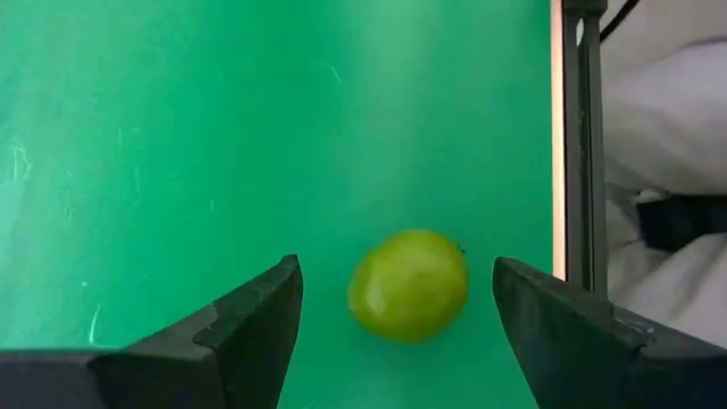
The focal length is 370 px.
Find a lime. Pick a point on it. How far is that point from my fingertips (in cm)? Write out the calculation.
Where the fingertips would meet: at (400, 272), depth ≈ 11.0 cm
Lime: at (408, 283), depth ≈ 13.6 cm
Forward = object depth - fingertip depth = 13.6 - 11.0 = 2.6 cm
Right of the fingertips ≈ 0.5 cm
Down from the fingertips ≈ 0.9 cm
Straight-line distance = √(forward² + right² + down²) = √(2.6² + 0.5² + 0.9²) = 2.8 cm
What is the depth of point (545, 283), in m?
0.085
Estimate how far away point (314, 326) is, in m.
0.177
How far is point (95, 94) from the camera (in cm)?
19.9
